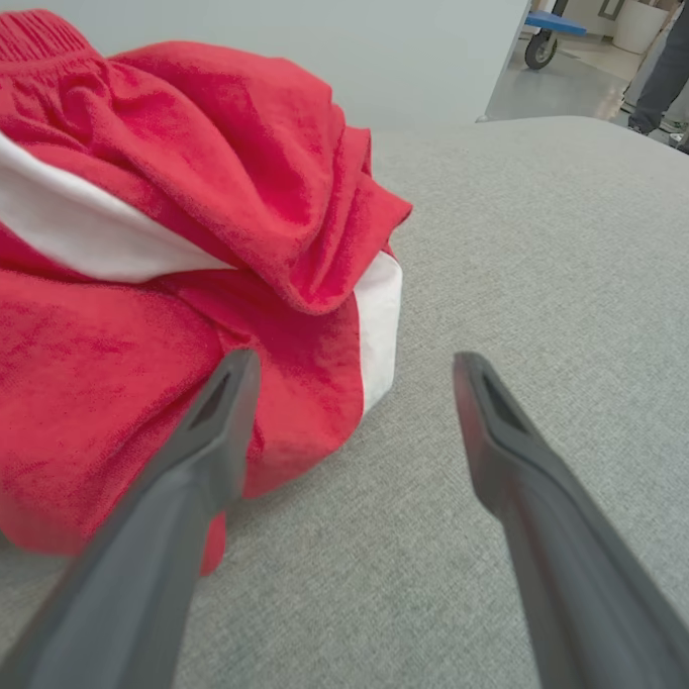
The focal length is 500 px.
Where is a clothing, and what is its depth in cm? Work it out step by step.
Pixel: (98, 217)
Edge pixels: (53, 15), (53, 552)
Size in the image = 552 - 15 = 537 px
Actual size ≈ 13.4 cm
Distance = focal length * actual size / size in the image = 500 * 13.4 / 537 = 12.5 cm
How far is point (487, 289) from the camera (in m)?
0.30
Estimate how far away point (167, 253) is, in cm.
13.1
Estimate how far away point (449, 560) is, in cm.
17.2
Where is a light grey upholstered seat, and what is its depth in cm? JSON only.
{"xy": [668, 308], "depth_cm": 33.8}
